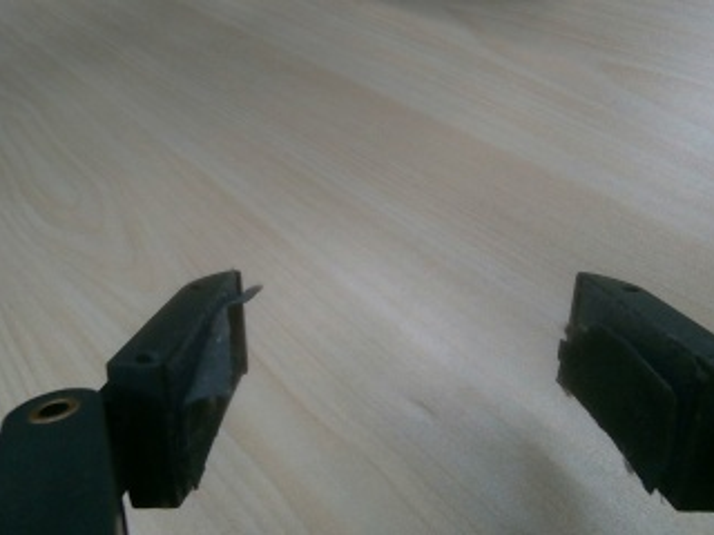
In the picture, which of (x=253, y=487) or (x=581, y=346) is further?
(x=253, y=487)

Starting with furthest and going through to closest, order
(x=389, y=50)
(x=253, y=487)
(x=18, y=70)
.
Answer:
1. (x=18, y=70)
2. (x=389, y=50)
3. (x=253, y=487)

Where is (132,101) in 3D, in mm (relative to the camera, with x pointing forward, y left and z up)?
(249, 115, 85)

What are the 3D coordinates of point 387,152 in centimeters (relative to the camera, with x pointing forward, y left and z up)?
(19.7, -1.2, 4.7)

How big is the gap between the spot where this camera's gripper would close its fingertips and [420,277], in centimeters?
5.0

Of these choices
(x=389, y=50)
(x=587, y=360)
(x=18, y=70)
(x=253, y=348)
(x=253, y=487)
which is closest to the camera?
(x=587, y=360)

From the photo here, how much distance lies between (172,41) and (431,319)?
232mm

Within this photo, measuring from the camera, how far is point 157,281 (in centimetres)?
17.9

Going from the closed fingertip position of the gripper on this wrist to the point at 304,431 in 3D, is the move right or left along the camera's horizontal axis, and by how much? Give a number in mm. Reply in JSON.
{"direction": "left", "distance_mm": 25}

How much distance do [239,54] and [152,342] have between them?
22.5cm

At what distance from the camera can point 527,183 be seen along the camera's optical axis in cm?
17.6

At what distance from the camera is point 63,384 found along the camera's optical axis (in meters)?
0.160

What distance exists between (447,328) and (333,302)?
0.126 ft

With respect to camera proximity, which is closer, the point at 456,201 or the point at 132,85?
the point at 456,201

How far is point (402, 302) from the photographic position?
157mm

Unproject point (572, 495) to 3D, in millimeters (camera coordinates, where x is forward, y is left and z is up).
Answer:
(119, -53, -57)

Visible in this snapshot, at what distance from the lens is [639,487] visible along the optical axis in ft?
0.387

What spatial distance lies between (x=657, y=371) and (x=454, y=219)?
10.6 centimetres

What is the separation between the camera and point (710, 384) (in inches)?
2.51

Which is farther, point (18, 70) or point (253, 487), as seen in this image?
point (18, 70)

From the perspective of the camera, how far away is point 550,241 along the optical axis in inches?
6.33

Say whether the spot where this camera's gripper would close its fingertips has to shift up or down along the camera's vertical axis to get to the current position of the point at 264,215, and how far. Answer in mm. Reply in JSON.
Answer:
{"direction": "up", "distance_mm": 27}

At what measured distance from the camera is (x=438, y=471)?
0.418 ft

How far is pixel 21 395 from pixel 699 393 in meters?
0.186

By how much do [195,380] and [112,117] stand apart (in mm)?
217

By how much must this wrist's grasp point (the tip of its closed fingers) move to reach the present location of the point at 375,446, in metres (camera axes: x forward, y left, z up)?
(0.021, 0.004, -0.043)

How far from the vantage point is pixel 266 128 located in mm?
219
